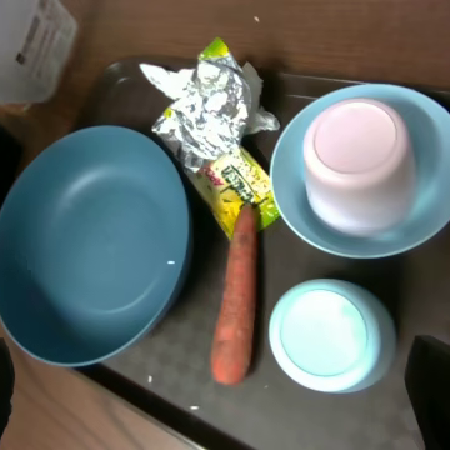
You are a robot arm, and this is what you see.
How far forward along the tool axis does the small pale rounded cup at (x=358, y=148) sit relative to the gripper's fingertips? 14.9 cm
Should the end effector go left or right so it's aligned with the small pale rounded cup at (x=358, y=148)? right
